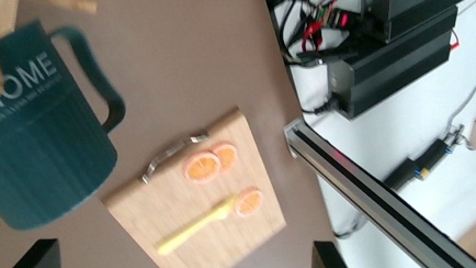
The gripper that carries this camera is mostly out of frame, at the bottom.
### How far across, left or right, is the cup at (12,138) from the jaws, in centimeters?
Left: 9.0cm

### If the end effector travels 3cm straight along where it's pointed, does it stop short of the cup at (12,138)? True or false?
True

